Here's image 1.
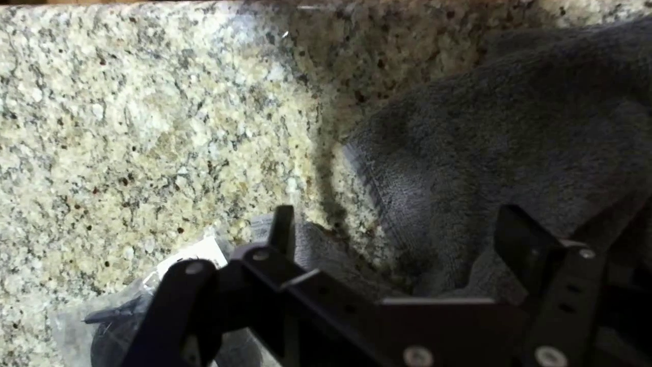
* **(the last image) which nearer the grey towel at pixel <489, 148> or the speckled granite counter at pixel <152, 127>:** the grey towel
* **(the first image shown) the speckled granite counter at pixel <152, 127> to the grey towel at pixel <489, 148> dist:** 24.6 centimeters
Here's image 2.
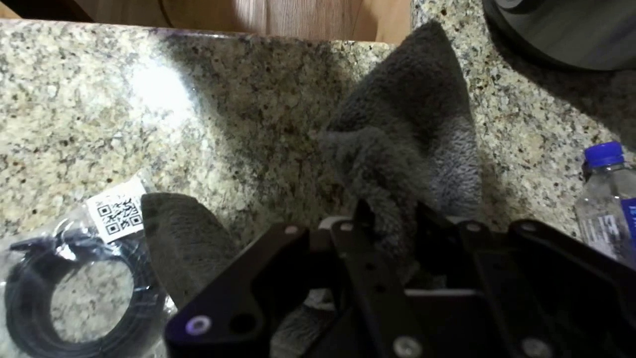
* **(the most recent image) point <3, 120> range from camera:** 37.5 centimeters
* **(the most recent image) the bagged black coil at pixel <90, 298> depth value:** 34.5 centimeters
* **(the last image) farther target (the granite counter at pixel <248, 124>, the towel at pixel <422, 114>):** the granite counter
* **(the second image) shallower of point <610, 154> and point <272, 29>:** point <610, 154>
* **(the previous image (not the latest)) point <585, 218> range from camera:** 21.4 centimeters
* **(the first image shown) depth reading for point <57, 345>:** 32.9 centimeters
